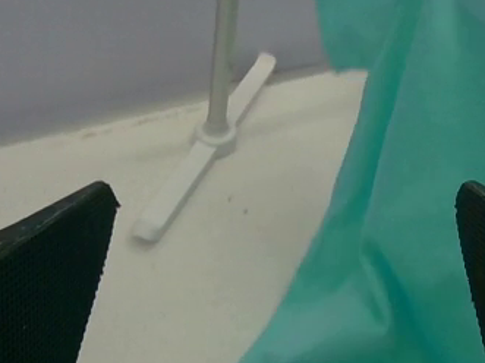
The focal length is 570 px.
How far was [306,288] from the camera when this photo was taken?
1.970 feet

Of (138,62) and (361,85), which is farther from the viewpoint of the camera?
(361,85)

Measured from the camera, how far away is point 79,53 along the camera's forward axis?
2.500ft

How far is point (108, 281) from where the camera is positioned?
653 millimetres

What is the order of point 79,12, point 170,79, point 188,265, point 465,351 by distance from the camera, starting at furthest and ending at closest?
1. point 170,79
2. point 79,12
3. point 188,265
4. point 465,351

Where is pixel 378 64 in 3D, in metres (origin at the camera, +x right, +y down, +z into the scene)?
(0.118, -0.102, 0.478)

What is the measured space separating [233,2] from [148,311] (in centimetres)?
34.1

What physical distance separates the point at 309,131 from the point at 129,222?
0.929ft

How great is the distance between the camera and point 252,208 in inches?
28.42

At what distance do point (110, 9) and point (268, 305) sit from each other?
0.415 m

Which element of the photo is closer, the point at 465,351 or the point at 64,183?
the point at 465,351

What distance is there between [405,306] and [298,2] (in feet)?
1.638

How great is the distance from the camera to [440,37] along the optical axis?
0.413 metres

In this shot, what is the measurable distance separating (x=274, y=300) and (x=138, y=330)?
0.145 meters

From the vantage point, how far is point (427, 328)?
1.749 feet

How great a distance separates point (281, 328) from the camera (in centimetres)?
59.0

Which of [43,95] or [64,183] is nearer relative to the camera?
[64,183]

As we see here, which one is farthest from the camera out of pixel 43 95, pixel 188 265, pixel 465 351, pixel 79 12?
pixel 43 95

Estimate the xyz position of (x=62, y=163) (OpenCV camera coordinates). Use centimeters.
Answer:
(-22.7, -2.5, 75.7)

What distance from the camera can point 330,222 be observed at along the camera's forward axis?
0.569 metres

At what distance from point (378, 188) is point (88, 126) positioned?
0.457 metres

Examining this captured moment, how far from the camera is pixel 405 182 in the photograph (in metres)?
0.471

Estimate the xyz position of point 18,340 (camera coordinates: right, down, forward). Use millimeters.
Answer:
(-40, 28, 110)
